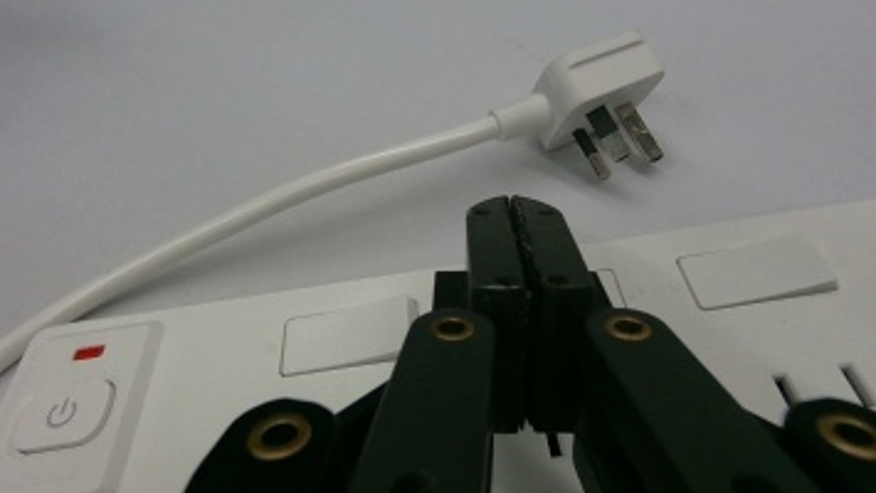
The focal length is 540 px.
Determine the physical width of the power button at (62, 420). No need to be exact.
Looks like 2 cm.
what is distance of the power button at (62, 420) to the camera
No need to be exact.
The camera is 11 cm from the power button at (62, 420).
